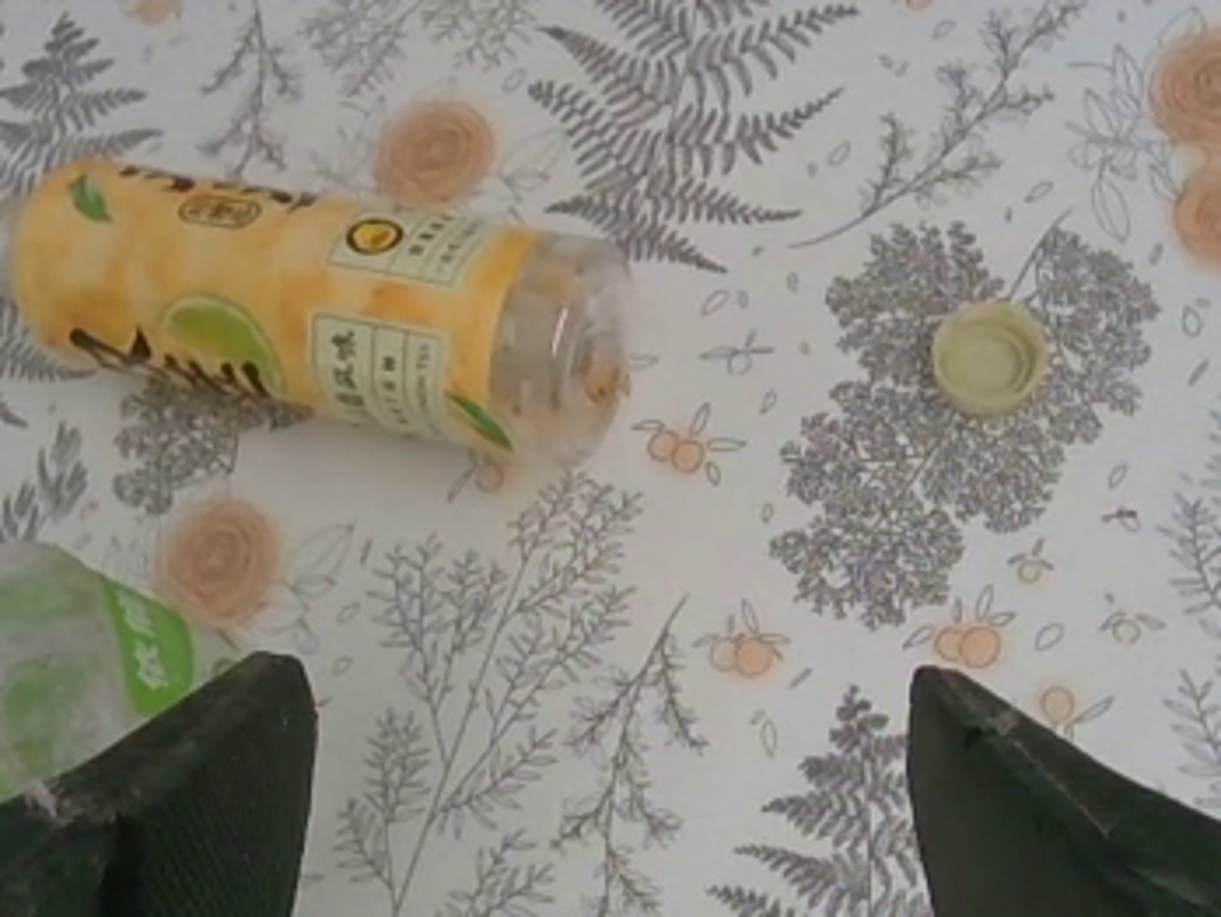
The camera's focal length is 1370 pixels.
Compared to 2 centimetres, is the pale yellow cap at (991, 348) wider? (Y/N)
Y.
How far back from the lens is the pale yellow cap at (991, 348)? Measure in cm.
Approximately 38.3 centimetres.
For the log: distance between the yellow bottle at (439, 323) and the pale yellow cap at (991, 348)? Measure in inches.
Approximately 6.1 inches.
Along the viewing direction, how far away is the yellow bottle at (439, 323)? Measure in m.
Approximately 0.354 metres.
